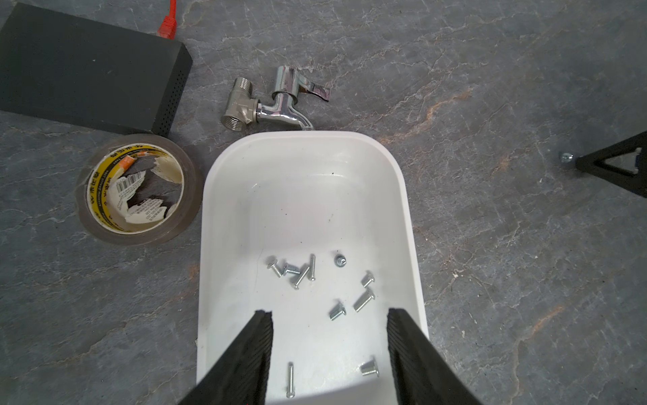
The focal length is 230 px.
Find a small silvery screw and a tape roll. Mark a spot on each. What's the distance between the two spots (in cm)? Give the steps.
Small silvery screw: pixel (367, 296), depth ≈ 22.7 cm
Tape roll: pixel (120, 152), depth ≈ 21.4 cm
Offset across the image ≈ 27.1 cm
Depth offset = 22.7 - 21.4 = 1.3 cm
Total distance = sqrt(offset across the image^2 + depth offset^2) = sqrt(27.1^2 + 1.3^2) = 27.1 cm
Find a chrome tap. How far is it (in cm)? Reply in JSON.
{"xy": [246, 111], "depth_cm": 23.5}
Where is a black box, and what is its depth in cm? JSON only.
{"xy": [91, 73], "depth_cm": 21.8}
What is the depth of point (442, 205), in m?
0.267
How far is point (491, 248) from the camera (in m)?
0.263
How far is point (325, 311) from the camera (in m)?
0.221
